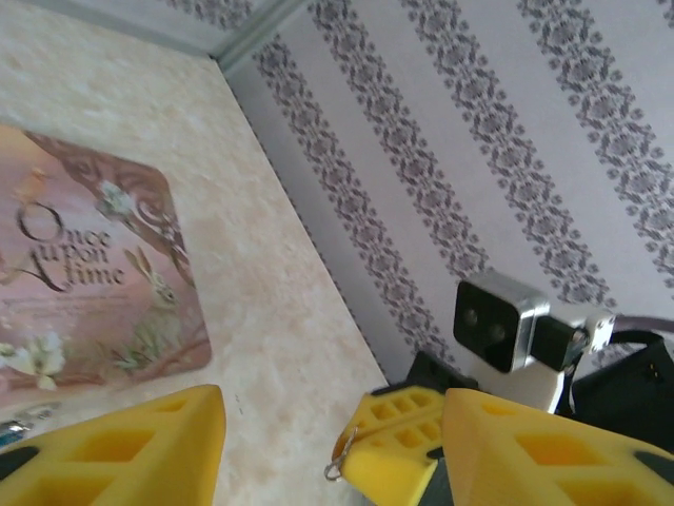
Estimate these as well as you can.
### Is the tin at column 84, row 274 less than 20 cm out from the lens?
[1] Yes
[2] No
[2] No

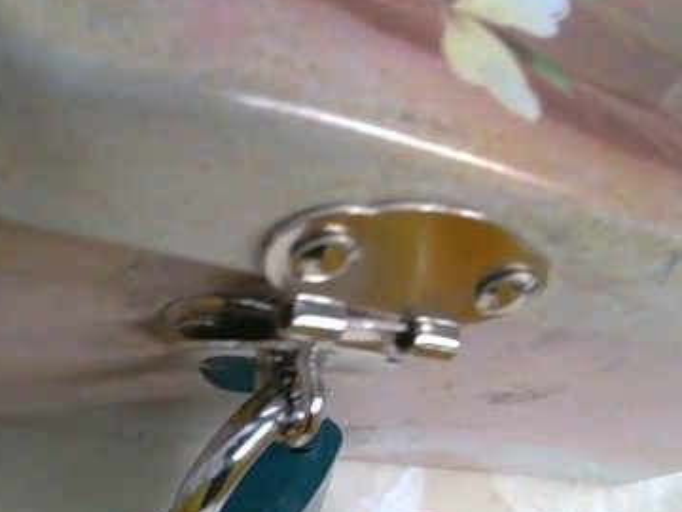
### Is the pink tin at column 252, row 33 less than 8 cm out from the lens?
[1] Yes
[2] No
[1] Yes

